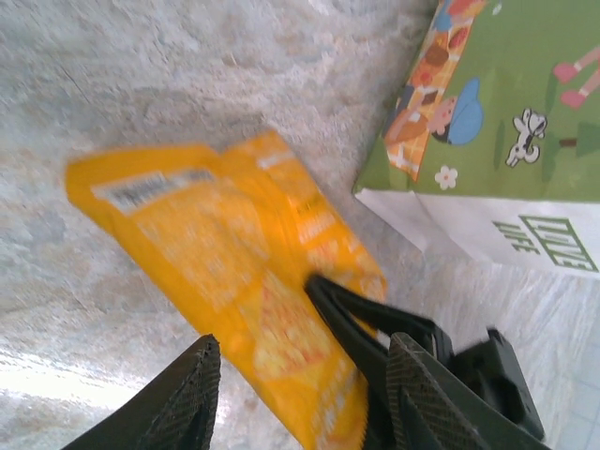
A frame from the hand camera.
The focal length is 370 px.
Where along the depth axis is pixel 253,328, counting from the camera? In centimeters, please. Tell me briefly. Measured from the camera, pixel 253,328 is 14.1 centimeters away.
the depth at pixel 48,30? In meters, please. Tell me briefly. Looking through the camera, pixel 48,30 is about 0.158 meters away.
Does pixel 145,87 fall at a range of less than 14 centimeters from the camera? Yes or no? No
